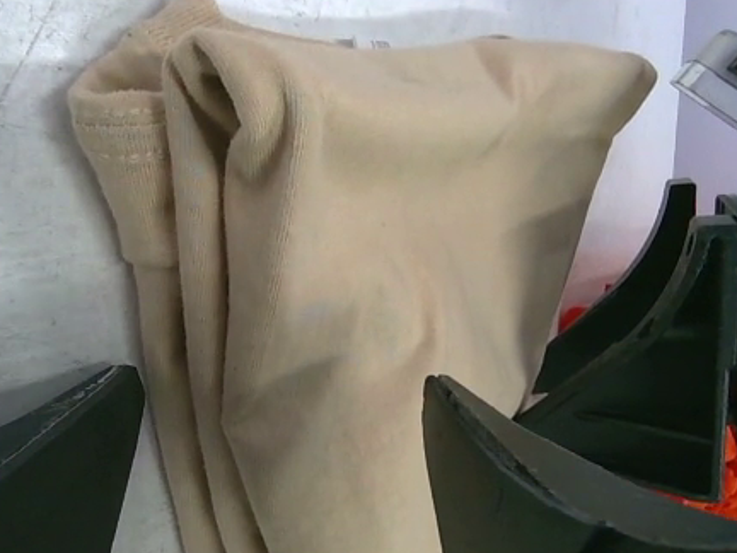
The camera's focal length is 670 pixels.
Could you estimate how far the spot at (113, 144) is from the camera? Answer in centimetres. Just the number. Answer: 12.5
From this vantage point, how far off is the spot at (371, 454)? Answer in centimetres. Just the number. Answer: 17.1
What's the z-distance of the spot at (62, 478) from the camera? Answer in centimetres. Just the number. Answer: 10.0
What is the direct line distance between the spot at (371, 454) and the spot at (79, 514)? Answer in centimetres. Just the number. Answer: 8.0
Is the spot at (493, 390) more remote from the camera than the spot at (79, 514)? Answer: Yes.
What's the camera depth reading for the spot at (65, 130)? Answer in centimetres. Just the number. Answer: 13.1
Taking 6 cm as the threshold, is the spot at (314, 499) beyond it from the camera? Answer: Yes.
